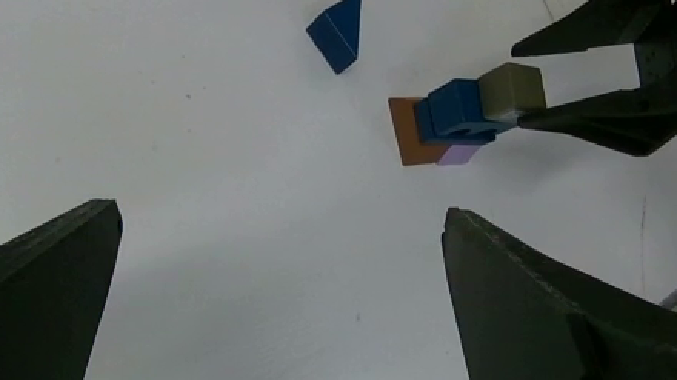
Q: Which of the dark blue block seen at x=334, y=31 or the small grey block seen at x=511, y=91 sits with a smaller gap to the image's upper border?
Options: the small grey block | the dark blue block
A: the dark blue block
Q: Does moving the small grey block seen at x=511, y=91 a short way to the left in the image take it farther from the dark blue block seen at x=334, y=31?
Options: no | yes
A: no
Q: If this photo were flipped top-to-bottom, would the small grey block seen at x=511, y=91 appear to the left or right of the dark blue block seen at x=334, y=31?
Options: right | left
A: right
